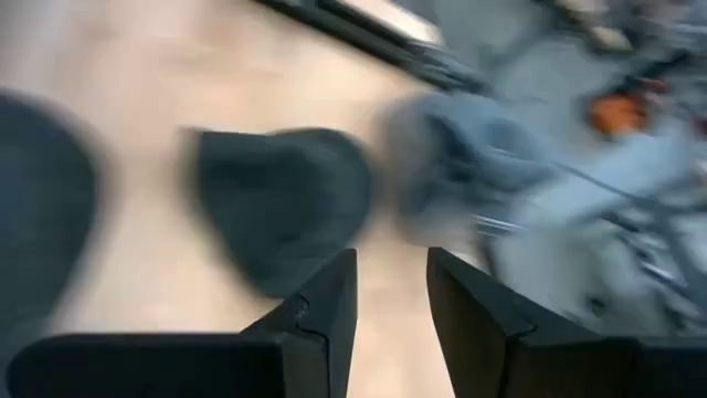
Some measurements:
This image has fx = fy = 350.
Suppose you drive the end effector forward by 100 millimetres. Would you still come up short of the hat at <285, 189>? Yes
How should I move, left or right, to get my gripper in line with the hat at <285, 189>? Left
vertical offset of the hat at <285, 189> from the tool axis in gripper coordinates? Down 51 millimetres
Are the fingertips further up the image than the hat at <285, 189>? No
